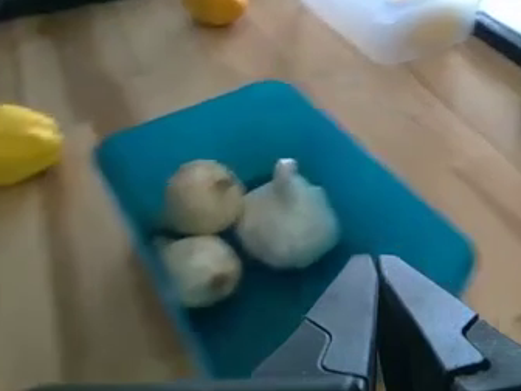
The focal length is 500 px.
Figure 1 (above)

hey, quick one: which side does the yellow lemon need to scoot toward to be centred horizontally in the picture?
right

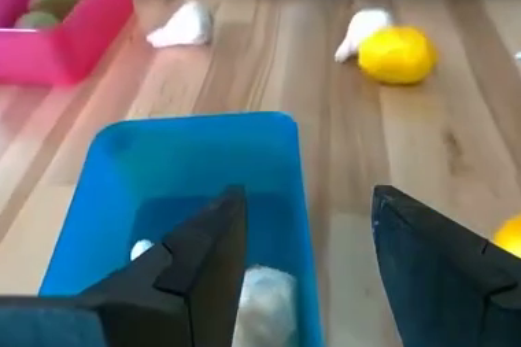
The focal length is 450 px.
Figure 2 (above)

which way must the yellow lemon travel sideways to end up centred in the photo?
left

